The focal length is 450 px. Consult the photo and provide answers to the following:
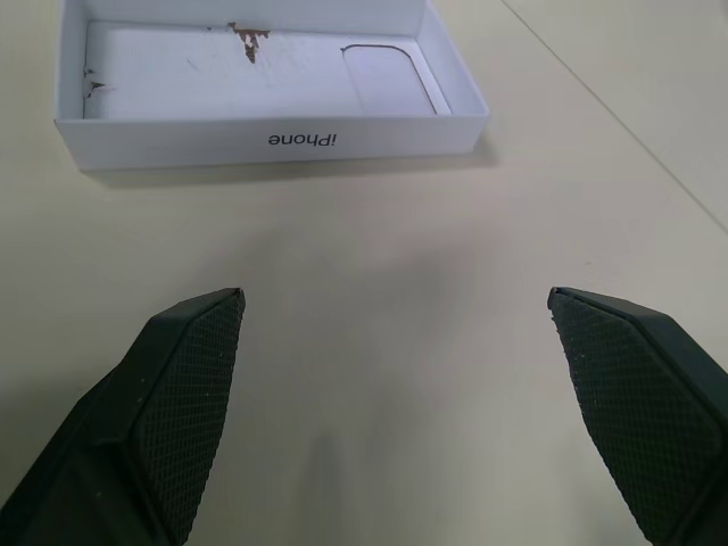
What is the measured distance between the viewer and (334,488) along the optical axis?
13.3 cm

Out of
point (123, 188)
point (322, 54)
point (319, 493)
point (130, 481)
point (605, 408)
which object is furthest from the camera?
point (322, 54)

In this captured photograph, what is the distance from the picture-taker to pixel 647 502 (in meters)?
0.069

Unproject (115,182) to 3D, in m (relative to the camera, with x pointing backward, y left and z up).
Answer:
(-0.177, 0.097, 0.036)

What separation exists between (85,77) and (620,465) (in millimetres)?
237

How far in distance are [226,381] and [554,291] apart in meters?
0.074

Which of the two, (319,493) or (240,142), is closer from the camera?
(319,493)

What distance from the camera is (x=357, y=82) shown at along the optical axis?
0.240 meters

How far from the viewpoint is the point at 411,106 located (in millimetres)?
240

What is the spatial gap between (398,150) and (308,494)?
154 millimetres

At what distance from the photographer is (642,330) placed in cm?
7.2

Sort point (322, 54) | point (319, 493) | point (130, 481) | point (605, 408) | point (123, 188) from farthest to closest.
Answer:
point (322, 54)
point (123, 188)
point (319, 493)
point (605, 408)
point (130, 481)

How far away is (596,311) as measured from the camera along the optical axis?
0.274 feet

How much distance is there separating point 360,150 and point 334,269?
6.5 centimetres

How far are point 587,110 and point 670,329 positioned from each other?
25.7cm

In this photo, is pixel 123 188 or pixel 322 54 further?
pixel 322 54

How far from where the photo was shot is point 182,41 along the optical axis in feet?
0.728

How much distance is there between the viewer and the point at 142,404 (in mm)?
59

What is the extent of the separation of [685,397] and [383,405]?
9.9 cm

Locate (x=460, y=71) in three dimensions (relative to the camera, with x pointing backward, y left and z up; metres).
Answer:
(-0.239, -0.054, 0.108)

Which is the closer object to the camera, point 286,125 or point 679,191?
point 286,125

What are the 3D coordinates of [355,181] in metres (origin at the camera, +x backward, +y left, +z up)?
(-0.204, 0.002, 0.041)

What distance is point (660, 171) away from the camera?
268mm
